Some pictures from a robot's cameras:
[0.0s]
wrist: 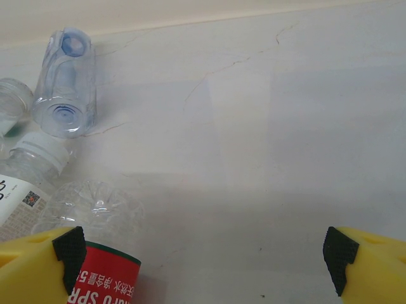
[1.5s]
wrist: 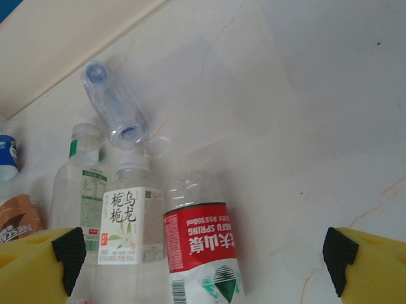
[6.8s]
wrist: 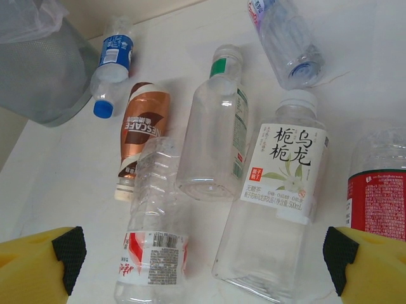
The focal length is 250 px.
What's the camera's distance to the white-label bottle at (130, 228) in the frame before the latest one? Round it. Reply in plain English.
I'd say 26 centimeters.
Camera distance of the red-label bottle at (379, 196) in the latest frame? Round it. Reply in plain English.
17 centimeters from the camera.
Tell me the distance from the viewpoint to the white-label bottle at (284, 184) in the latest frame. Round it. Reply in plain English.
Close to 21 centimeters.
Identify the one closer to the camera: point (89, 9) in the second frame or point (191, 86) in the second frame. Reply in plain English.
The closer one is point (191, 86) in the second frame.
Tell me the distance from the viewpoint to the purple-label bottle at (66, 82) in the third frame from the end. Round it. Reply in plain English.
Somewhere near 24 centimeters.
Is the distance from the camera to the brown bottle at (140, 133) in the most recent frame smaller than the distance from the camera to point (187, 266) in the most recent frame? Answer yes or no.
No
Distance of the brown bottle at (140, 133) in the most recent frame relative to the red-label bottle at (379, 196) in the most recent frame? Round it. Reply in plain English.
Around 27 centimeters, point to point.
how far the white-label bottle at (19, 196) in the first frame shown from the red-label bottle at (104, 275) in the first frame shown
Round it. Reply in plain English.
Straight line: 9 centimeters.
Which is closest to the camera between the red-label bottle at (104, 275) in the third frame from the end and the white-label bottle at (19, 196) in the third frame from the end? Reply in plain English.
The red-label bottle is the nearer one.
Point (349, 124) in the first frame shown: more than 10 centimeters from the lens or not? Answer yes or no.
Yes
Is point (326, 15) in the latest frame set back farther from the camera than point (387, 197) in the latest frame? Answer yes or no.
Yes
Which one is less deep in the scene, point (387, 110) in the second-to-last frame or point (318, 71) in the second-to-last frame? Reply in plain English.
Closer: point (387, 110) in the second-to-last frame
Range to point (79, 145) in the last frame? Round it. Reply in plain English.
I'd say 47 centimeters.
